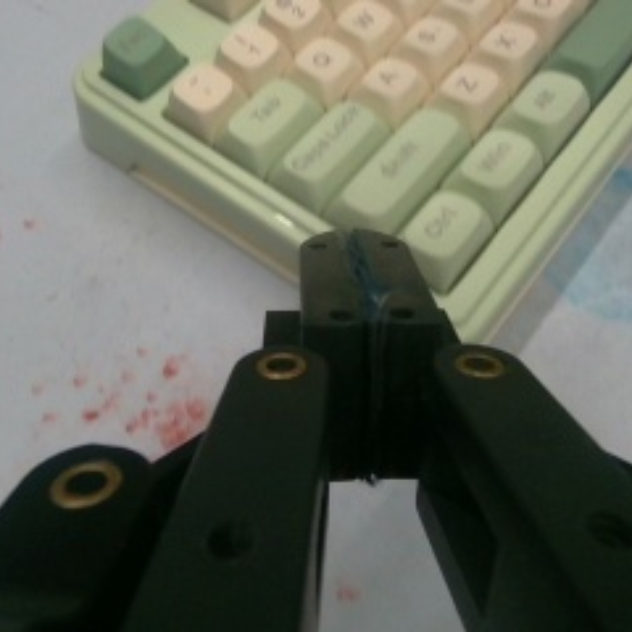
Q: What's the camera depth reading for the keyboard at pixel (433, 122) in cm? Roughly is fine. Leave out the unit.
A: 15
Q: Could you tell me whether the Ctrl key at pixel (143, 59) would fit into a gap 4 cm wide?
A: yes
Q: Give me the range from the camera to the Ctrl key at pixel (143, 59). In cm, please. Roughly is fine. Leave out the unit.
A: 16
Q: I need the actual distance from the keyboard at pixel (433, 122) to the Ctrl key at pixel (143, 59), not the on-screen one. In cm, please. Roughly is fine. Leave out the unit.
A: 8
